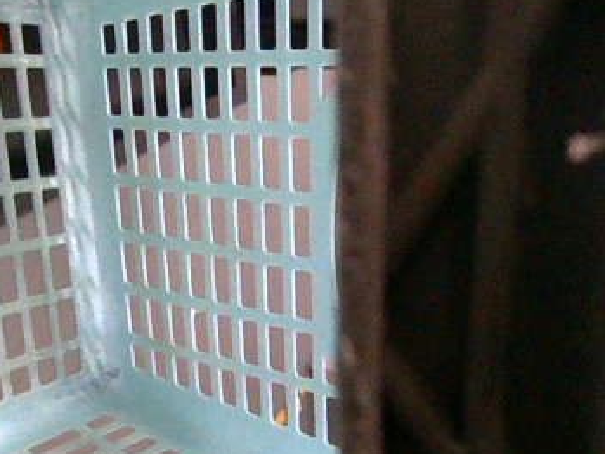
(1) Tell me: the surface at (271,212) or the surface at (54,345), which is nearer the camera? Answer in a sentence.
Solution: From the camera's viewpoint, the closer of the surface at (271,212) and the surface at (54,345) is the surface at (271,212).
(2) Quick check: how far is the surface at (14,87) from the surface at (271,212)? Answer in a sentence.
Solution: As the crow flies, the surface at (14,87) to the surface at (271,212) is 13.1 cm.
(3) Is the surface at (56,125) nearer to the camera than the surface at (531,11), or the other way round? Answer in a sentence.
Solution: Depth-wise, of the surface at (531,11) and the surface at (56,125), the nearer is the surface at (531,11).
